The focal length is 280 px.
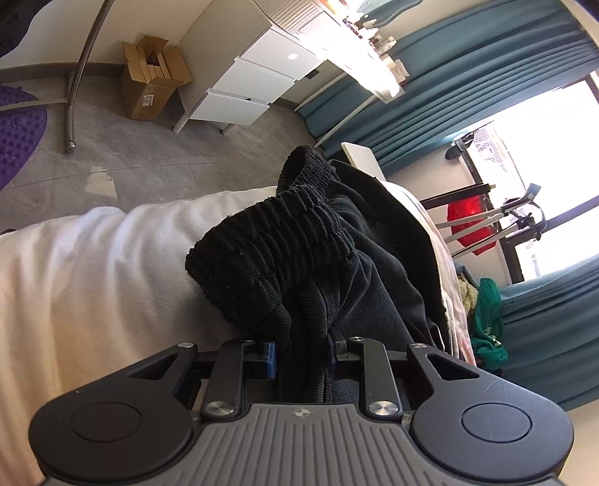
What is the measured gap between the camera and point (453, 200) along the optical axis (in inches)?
39.85

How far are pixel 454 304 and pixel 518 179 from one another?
1.55 meters

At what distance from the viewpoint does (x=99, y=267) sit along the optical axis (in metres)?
0.16

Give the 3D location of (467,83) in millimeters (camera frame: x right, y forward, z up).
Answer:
(1079, 1324, 1161)

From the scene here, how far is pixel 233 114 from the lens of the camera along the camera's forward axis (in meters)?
1.08

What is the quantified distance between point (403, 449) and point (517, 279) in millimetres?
2153

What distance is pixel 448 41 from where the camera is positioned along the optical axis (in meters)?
1.25

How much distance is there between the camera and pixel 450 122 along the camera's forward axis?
145.8 cm

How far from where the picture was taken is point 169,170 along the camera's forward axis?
961mm

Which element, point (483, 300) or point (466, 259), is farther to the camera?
point (466, 259)

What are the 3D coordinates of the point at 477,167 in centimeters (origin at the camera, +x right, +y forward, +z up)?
(127.1, 167.2, 67.9)

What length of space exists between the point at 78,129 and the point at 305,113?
1.64m

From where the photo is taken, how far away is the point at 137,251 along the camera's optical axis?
7.25 inches

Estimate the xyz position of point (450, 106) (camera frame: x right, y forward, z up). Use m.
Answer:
(0.952, 1.423, 0.992)

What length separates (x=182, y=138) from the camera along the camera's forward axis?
1052mm

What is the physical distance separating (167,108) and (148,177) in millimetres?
413

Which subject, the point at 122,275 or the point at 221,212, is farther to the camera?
the point at 221,212

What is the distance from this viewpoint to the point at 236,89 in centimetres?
92.4

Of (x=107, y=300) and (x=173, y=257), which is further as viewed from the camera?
(x=173, y=257)

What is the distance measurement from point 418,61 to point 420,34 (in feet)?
0.78

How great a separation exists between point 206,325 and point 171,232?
8.7cm

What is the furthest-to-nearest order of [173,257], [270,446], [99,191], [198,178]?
[198,178] → [99,191] → [173,257] → [270,446]

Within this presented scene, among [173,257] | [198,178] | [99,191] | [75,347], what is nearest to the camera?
[75,347]
